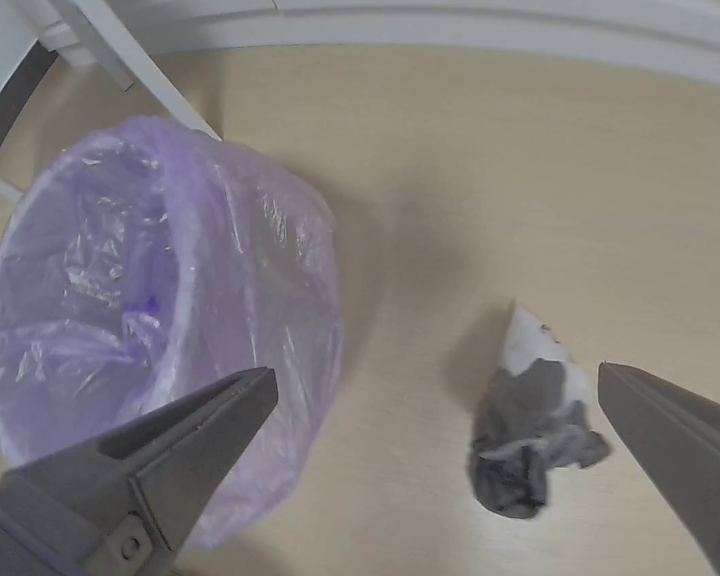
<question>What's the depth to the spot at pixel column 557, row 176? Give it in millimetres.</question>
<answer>The spot at pixel column 557, row 176 sits about 355 mm away.</answer>
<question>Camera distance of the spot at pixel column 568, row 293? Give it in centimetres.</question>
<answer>I'd say 32.9 cm.</answer>
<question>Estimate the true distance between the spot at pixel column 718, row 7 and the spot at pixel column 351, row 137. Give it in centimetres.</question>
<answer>The distance is about 52.1 cm.</answer>
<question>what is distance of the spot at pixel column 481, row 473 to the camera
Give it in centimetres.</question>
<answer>Its depth is about 20.0 cm.</answer>
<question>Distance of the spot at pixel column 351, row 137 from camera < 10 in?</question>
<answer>Nope.</answer>
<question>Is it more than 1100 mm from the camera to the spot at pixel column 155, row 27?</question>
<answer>Nope.</answer>
